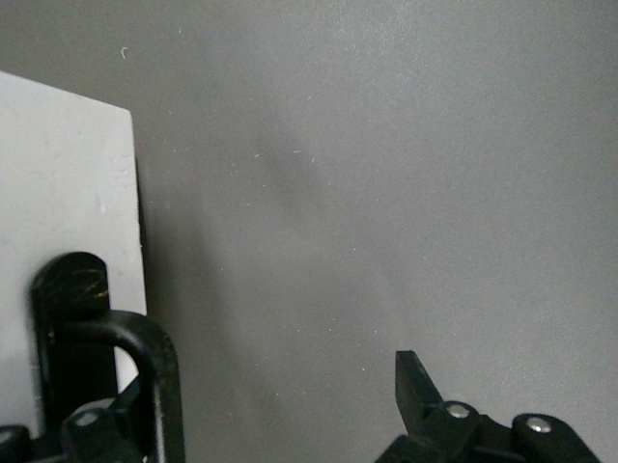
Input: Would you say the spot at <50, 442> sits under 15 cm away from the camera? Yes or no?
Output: Yes.
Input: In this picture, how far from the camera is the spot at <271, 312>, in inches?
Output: 11.4 in.
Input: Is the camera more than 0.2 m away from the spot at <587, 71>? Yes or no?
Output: Yes.
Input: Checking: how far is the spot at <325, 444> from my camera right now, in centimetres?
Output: 30.0 cm.
